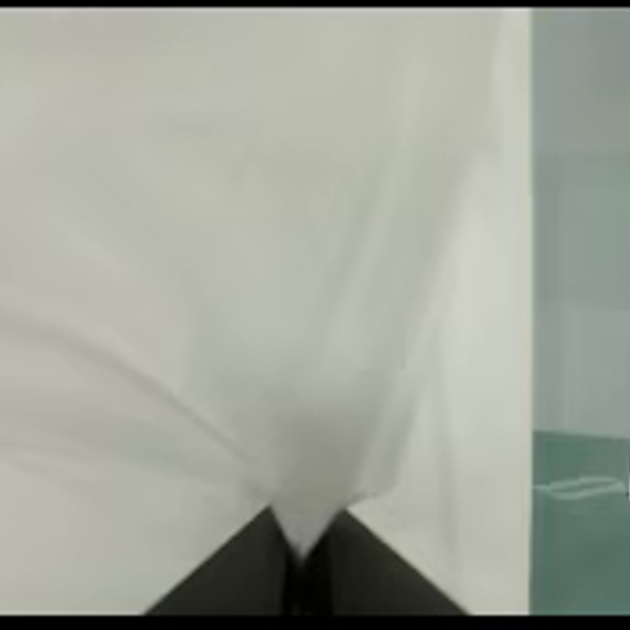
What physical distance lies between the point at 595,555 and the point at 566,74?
15.2 cm

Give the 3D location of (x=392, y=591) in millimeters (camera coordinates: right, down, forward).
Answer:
(13, 46, 137)

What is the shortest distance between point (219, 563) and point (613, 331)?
0.13m

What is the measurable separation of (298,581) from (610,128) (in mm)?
128

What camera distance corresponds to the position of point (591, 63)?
19.5 cm

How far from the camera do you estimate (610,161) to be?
20.4 cm

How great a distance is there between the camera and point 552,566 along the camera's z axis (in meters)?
0.27

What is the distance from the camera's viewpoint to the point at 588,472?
0.814 ft

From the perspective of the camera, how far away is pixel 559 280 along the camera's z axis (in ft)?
0.72

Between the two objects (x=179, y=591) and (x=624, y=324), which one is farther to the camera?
(x=624, y=324)

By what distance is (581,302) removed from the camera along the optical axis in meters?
0.22

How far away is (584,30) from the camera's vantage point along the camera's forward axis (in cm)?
19.4

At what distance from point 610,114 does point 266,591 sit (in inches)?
5.36

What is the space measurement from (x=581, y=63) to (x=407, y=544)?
0.520 feet

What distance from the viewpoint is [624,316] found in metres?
0.22

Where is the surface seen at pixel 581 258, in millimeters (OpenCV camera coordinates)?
(68, -14, 215)

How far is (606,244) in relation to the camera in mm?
213

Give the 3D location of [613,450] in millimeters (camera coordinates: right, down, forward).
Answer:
(87, 40, 244)

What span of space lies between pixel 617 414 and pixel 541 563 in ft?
0.20
